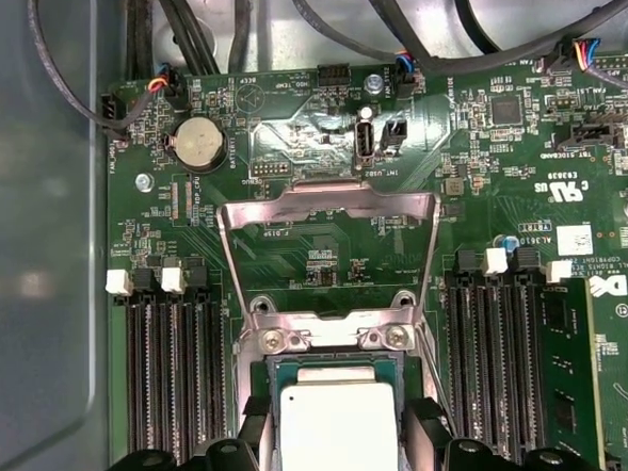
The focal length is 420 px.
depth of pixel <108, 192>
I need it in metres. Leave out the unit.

0.173

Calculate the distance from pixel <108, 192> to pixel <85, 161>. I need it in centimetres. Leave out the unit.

1.5

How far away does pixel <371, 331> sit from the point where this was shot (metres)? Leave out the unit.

0.156

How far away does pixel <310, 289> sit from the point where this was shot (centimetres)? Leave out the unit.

16.5

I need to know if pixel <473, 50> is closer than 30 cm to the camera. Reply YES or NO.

YES.

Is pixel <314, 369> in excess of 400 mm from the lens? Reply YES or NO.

NO.

